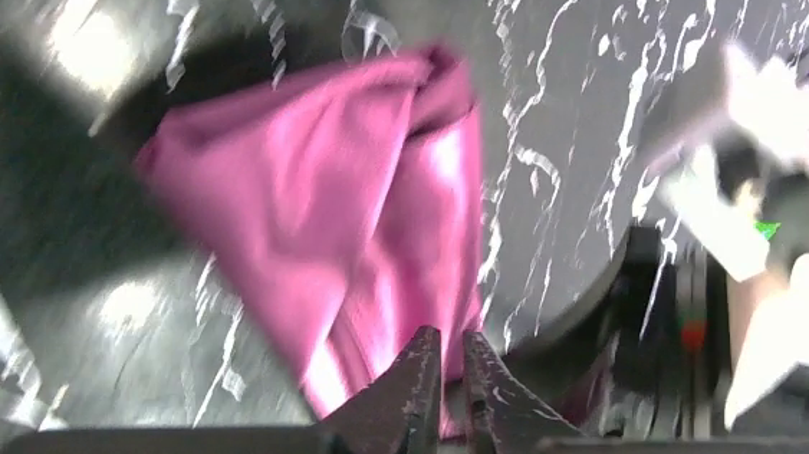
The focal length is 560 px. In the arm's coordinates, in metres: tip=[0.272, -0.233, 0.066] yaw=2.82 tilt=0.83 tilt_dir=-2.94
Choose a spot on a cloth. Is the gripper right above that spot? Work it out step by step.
Cloth: at (326, 187)
Going straight down, the gripper lands at: (392, 300)
Error right in the picture ≈ -0.017 m
Error up in the picture ≈ 0.039 m
Picture right, in the arm's axes = (cos(yaw), sin(yaw)) = (cos(2.82), sin(2.82)) = (-0.949, 0.316)
Picture up, in the arm's axes = (-sin(yaw), cos(yaw)) = (-0.316, -0.949)
Move = error right * picture right + error up * picture up = -0.017 * (-0.949, 0.316) + 0.039 * (-0.316, -0.949) = (0.004, -0.042) m
Goal = tip + move = (0.272, -0.233) + (0.004, -0.042) = (0.276, -0.275) m
Length of the move = sqrt(0.004^2 + (-0.042)^2) = 0.042 m
Lined up (within 0.02 m)? 0.042 >= 0.02, so no
